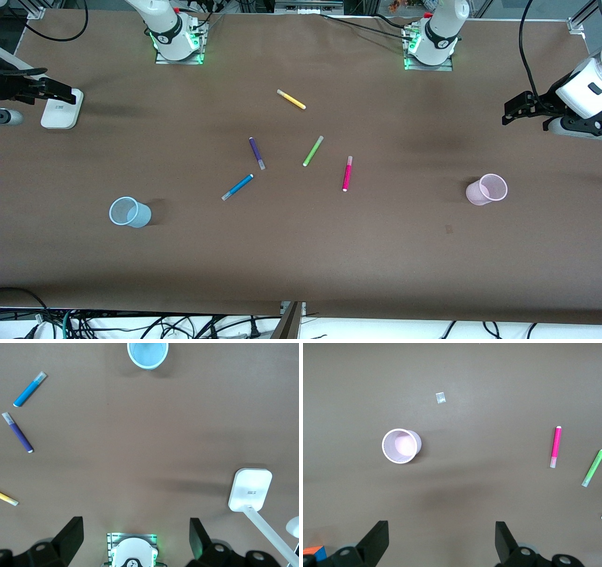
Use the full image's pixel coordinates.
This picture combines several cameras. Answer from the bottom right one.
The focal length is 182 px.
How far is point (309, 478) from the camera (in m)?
0.567
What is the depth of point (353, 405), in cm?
53.4
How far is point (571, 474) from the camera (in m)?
0.589
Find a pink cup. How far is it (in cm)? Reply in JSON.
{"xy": [400, 446], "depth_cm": 55.3}
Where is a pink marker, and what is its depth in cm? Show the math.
Location: (556, 446)
Endpoints: (552, 467), (559, 425)
Size in pixels = √((559 - 552)² + (467 - 425)²) = 43 px
Physical size ≈ 13.2 cm
Depth = focal length · physical size / size in pixels = 182 · 13.2 / 43 = 55.9 cm
